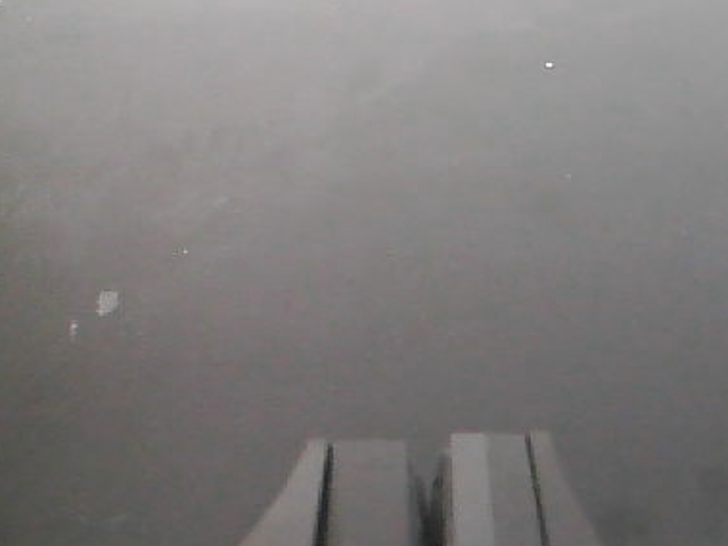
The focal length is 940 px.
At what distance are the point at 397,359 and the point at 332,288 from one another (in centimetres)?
5.0

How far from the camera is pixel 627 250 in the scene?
375mm

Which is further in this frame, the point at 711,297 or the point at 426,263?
the point at 426,263

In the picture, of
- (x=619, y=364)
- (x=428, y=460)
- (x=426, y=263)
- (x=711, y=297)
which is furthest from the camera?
(x=426, y=263)

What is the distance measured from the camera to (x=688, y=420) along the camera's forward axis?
0.983 ft

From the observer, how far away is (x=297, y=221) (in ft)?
1.35

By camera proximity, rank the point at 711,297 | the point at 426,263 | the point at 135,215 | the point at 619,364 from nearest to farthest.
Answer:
1. the point at 619,364
2. the point at 711,297
3. the point at 426,263
4. the point at 135,215

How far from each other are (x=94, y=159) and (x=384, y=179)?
0.476 feet

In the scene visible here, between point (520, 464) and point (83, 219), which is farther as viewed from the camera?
point (83, 219)

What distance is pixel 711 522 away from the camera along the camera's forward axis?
10.55 inches

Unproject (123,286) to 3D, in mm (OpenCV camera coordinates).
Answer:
(-96, 5, 386)

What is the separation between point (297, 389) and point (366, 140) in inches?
6.84

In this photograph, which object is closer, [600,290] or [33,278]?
[600,290]

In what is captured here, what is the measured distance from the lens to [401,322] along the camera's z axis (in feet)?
1.15

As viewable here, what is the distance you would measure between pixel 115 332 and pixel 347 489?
27.6 centimetres

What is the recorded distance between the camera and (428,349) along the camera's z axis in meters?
0.34

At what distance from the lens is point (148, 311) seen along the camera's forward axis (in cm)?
37.2

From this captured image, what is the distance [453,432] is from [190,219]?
173mm

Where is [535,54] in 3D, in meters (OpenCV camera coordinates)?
(0.097, -0.123, 0.526)

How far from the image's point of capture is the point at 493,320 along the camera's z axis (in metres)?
0.35

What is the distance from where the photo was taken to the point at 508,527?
94 mm

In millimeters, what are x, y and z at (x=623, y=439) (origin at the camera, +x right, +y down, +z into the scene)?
(82, 53, 296)

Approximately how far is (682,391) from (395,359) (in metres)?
0.10
